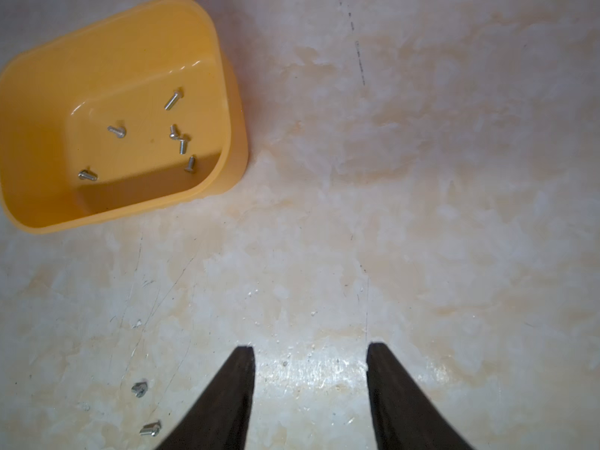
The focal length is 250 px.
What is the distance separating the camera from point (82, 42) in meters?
0.242

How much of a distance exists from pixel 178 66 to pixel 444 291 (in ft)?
1.149

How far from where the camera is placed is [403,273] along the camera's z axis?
23.9 centimetres

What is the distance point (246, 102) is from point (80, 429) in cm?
40.5

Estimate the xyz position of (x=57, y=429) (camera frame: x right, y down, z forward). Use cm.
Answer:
(-29.3, 23.0, 31.5)

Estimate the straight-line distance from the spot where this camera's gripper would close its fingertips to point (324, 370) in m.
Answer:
0.180

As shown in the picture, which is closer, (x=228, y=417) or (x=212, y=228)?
(x=228, y=417)

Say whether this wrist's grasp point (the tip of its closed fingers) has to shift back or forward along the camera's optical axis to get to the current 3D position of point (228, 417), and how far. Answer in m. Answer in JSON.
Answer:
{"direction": "back", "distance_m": 0.025}

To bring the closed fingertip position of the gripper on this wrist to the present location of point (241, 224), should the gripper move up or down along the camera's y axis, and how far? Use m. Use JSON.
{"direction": "up", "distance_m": 0.050}

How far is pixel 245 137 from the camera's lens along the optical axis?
0.810 ft

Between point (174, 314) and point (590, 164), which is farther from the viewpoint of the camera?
point (174, 314)

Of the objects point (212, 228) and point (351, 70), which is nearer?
point (351, 70)

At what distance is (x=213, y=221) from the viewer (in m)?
0.279

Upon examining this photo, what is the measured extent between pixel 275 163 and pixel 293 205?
0.046 meters

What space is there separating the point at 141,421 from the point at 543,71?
20.65 inches

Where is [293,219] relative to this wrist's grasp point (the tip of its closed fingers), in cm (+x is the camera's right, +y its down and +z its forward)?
(-0.9, -5.5, 16.5)

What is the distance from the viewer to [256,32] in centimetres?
27.1

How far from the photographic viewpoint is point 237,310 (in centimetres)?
27.2

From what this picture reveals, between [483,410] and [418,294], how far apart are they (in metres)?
0.109

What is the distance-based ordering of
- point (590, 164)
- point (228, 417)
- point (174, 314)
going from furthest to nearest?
point (174, 314) → point (590, 164) → point (228, 417)

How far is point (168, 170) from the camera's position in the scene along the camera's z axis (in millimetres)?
286

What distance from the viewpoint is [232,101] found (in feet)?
0.723

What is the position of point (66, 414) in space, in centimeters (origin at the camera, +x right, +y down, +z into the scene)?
(-28.1, 21.2, 31.3)

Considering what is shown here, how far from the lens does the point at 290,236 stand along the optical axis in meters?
0.262

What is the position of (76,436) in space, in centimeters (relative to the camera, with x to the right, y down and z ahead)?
(-26.5, 23.4, 30.9)

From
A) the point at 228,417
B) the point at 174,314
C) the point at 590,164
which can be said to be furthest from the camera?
the point at 174,314

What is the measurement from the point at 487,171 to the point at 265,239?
220mm
